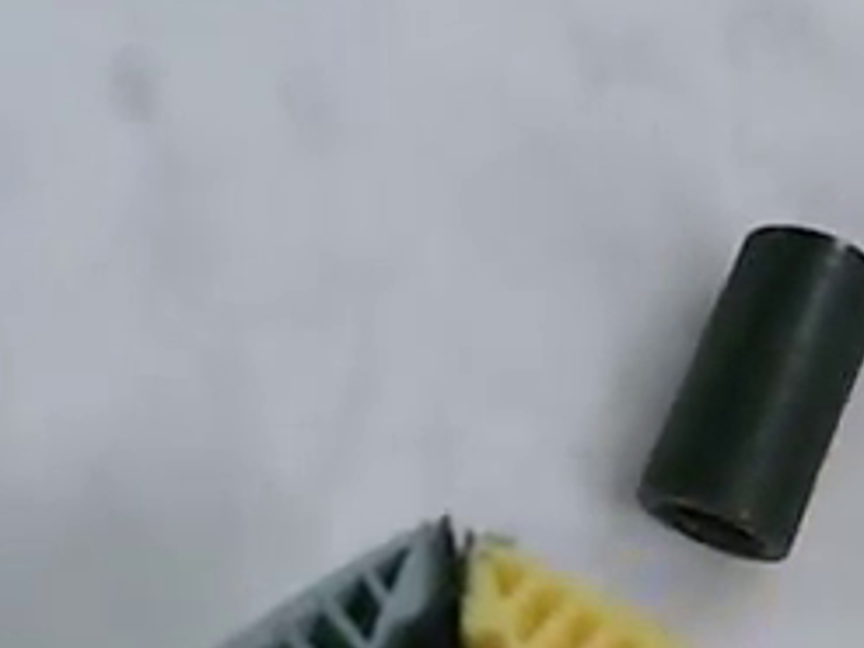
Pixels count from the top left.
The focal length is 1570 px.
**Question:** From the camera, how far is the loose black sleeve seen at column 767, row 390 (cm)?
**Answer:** approximately 15.9 cm

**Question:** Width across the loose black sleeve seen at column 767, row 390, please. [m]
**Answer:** approximately 0.017 m

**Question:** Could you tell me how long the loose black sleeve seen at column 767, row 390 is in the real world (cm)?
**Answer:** approximately 3.5 cm

